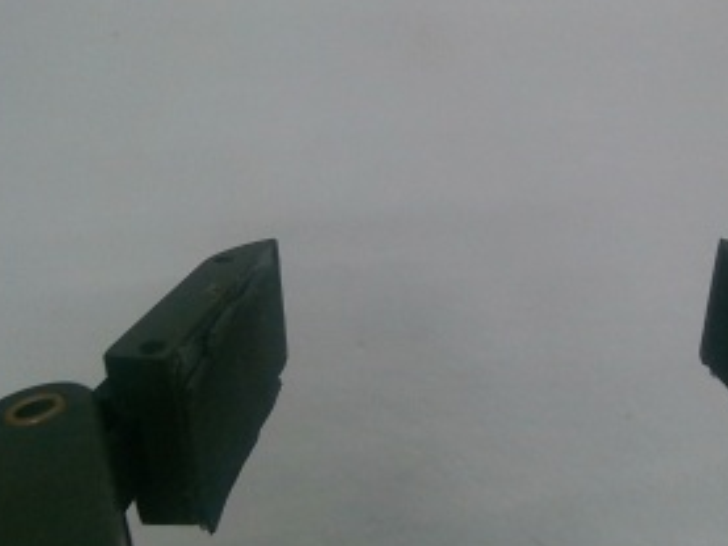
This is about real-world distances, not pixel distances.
The spot at column 558, row 507 lies at a distance from the spot at column 314, row 431 of about 0.061 metres.
The spot at column 137, row 177 lies at a distance from the spot at column 101, row 30 of about 0.086 metres.
The spot at column 639, row 161 lies at a distance from the spot at column 3, row 318 of about 0.205 metres.
